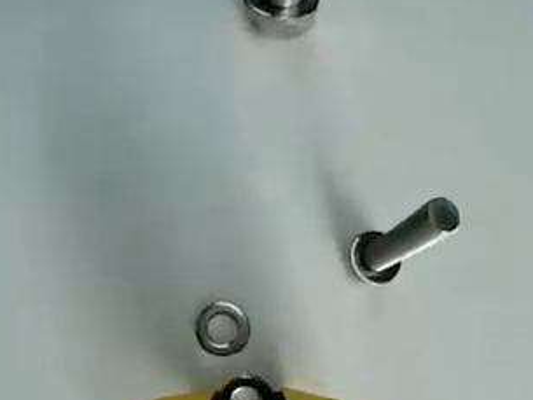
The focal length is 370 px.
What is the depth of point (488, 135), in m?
0.143
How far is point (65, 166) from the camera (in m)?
0.145
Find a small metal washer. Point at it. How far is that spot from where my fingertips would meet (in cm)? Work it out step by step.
Where the fingertips would meet: at (264, 381), depth ≈ 12.8 cm
Small metal washer: at (219, 310), depth ≈ 12.7 cm
Forward = object depth - fingertip depth = 12.7 - 12.8 = -0.1 cm
Right of the fingertips ≈ -1.6 cm
Down from the fingertips ≈ -2.8 cm
Total distance = √(forward² + right² + down²) = √((-0.1)² + (-1.6)² + (-2.8)²) = 3.2 cm
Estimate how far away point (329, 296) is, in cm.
12.8
